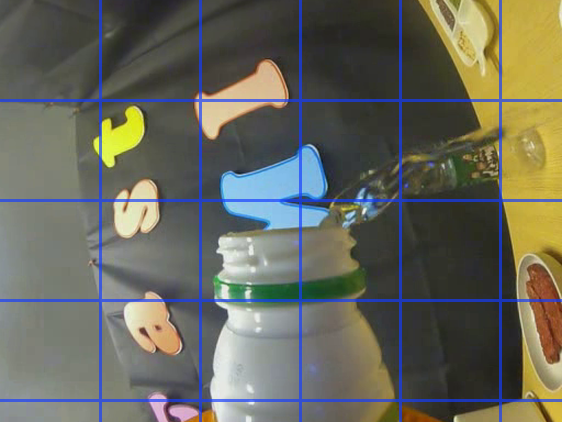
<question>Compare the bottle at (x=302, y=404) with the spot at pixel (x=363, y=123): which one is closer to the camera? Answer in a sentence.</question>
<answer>Pretty sure it's the bottle at (x=302, y=404).</answer>
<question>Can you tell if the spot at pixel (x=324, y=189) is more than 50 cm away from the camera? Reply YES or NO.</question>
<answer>YES</answer>
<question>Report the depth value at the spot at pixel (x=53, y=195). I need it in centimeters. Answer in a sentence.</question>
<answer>The camera is 130.8 cm from the spot at pixel (x=53, y=195).</answer>
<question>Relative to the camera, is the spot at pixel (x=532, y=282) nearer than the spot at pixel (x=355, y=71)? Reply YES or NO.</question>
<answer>YES</answer>
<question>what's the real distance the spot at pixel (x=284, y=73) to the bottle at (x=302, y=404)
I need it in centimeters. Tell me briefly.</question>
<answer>Approximately 94.2 cm.</answer>
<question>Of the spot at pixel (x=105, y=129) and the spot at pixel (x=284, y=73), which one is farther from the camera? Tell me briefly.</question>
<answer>The spot at pixel (x=105, y=129), I'd say.</answer>
